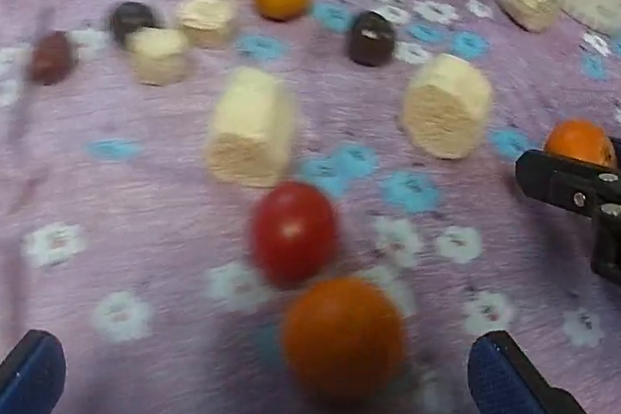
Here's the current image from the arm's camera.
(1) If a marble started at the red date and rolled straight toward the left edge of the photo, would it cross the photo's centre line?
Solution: No.
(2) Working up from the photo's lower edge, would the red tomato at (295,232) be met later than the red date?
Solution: No.
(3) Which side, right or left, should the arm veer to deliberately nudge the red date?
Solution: Left.
